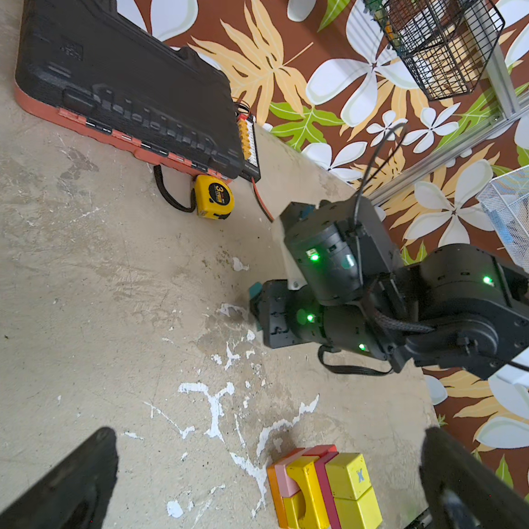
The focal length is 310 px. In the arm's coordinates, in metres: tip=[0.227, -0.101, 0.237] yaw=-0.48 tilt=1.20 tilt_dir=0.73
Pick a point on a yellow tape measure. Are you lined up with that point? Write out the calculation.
Yellow tape measure: pixel (214, 197)
Going straight down, the gripper lands at: (63, 479)
Error right in the picture: about 0.078 m
Error up in the picture: about 0.311 m
Picture right, in the arm's axes = (cos(yaw), sin(yaw)) = (cos(-0.48), sin(-0.48)) = (0.887, -0.462)
Picture up, in the arm's axes = (-sin(yaw), cos(yaw)) = (0.462, 0.887)
Move = error right * picture right + error up * picture up = 0.078 * (0.887, -0.462) + 0.311 * (0.462, 0.887) = (0.213, 0.240) m
New position = tip + move = (0.227, -0.101) + (0.213, 0.240) = (0.440, 0.139) m
Distance to move = sqrt(0.213^2 + 0.240^2) = 0.321 m
Lined up (within 0.02 m)? 0.321 >= 0.02, so no
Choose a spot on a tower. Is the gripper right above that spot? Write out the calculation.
Tower: pixel (327, 492)
Going straight down, the gripper lands at: (63, 479)
Error right in the picture: about 0.226 m
Error up in the picture: about -0.011 m
Picture right, in the arm's axes = (cos(yaw), sin(yaw)) = (cos(-0.48), sin(-0.48)) = (0.887, -0.462)
Picture up, in the arm's axes = (-sin(yaw), cos(yaw)) = (0.462, 0.887)
Move = error right * picture right + error up * picture up = 0.226 * (0.887, -0.462) + (-0.011) * (0.462, 0.887) = (0.195, -0.114) m
New position = tip + move = (0.227, -0.101) + (0.195, -0.114) = (0.422, -0.215) m
Distance to move = sqrt(0.195^2 + (-0.114)^2) = 0.226 m
Lined up (within 0.02 m)? 0.226 >= 0.02, so no
